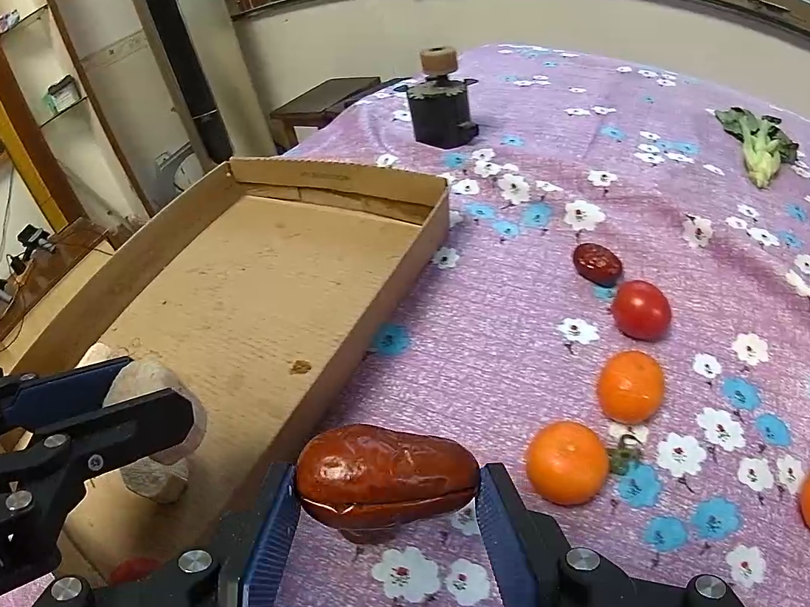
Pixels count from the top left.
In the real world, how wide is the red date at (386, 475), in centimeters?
~2.7 cm
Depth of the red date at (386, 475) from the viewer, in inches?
~4.3 in
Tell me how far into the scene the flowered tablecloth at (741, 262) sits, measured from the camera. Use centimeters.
~21.2 cm
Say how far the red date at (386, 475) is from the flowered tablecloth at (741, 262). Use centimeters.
~25.8 cm
